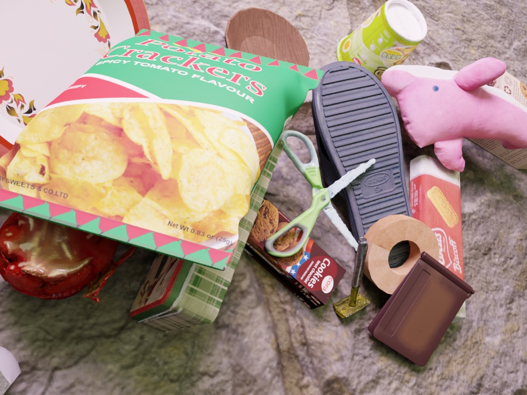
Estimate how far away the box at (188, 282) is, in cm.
49.5
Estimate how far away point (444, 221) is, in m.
0.670
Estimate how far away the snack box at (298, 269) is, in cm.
57.3
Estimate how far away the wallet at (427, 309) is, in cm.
60.7
